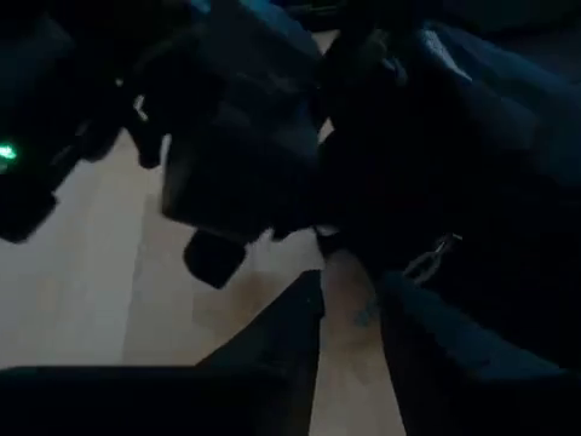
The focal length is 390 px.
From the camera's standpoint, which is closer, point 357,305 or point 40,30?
point 40,30

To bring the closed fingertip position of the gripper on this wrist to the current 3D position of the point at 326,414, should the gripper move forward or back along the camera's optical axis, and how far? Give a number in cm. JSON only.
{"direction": "forward", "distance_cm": 10.2}

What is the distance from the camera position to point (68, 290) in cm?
27.6

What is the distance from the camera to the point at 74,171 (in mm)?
349

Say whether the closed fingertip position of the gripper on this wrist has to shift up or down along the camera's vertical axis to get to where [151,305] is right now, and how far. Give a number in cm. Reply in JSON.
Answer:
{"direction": "down", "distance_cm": 3.8}

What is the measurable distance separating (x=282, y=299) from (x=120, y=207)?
26.9cm

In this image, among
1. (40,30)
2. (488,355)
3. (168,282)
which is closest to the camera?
(488,355)

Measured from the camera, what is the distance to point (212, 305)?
0.845 feet

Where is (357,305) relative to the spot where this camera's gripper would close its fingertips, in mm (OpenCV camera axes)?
(27, 36, 139)

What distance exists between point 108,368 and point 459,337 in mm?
55

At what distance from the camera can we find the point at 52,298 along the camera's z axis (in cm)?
27.3

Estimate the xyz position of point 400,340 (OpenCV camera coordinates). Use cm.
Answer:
(2.3, 2.6, 8.2)

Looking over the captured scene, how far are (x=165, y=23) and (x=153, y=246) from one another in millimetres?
184

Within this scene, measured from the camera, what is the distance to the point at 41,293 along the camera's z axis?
0.908 ft

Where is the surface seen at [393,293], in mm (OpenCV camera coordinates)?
(23, 17, 87)

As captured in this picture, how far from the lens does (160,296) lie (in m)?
0.27

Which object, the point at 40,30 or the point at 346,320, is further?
the point at 346,320

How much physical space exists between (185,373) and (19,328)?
0.28m

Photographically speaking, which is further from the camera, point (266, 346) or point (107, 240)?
point (107, 240)

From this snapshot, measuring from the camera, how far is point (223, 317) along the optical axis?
252 mm

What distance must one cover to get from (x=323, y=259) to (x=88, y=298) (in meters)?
0.16

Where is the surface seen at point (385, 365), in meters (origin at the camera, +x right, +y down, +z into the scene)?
(0.055, 0.084, 0.223)

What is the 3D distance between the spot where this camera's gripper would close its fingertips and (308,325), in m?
0.04

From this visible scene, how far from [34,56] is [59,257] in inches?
8.14

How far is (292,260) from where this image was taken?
0.893 feet

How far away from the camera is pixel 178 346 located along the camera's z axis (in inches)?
9.56

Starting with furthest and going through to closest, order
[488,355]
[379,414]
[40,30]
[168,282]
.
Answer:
[168,282]
[379,414]
[40,30]
[488,355]
